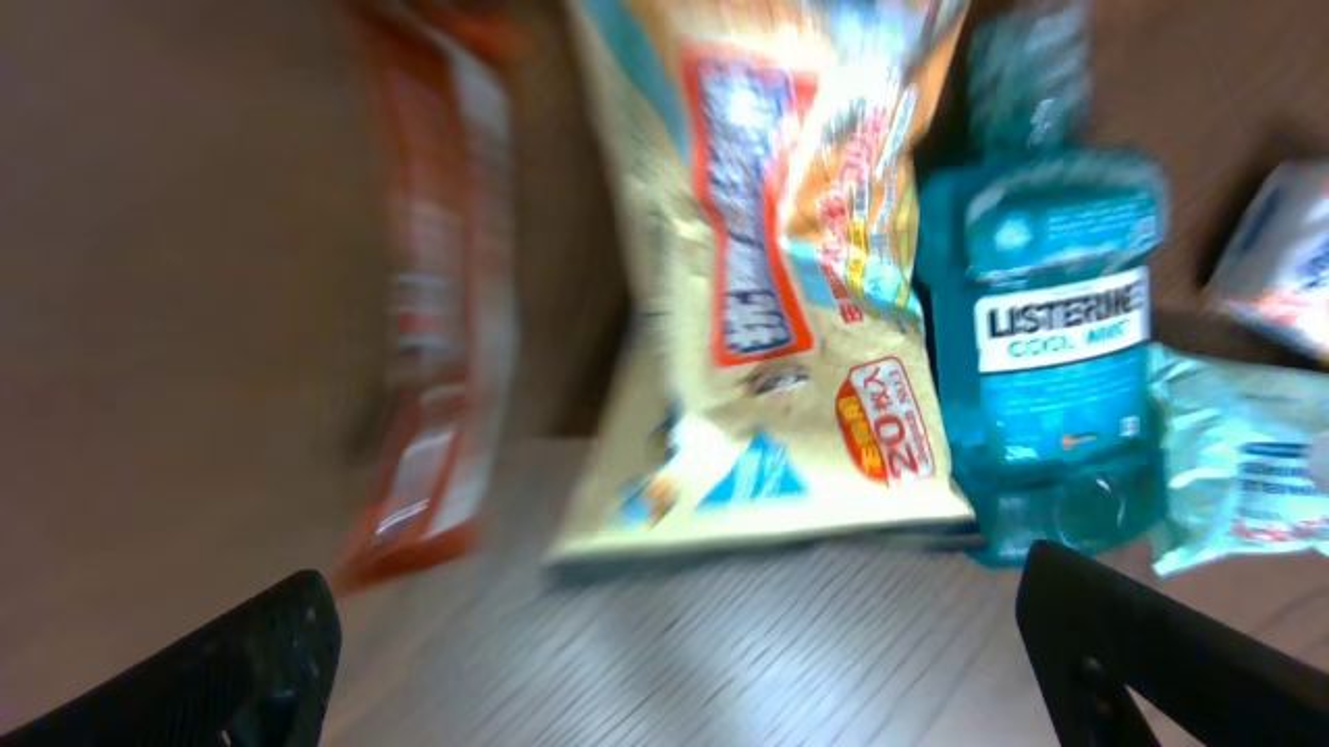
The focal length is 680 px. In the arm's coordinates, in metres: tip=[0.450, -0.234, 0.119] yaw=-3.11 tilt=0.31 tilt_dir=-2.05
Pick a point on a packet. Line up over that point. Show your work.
Packet: pixel (1242, 411)
Where the gripper would land: (609, 447)
Offset right in the picture ≈ 0.212 m
Offset up in the picture ≈ 0.000 m
Picture right, in the arm's axes = (cos(yaw), sin(yaw)) = (cos(-3.11), sin(-3.11)) = (-1.000, -0.032)
Picture up, in the arm's axes = (-sin(yaw), cos(yaw)) = (0.032, -1.000)
Move = offset right × picture right + offset up × picture up = 0.212 × (-1.000, -0.032) + 0.000 × (0.032, -1.000) = (-0.212, -0.007) m
Goal = tip + move = (0.450, -0.234) + (-0.212, -0.007) = (0.238, -0.241) m
Length of the move = √((-0.212)² + (-0.007)²) = 0.212 m
Already lined up (within 0.02 m)? 0.212 ≥ 0.02, so no
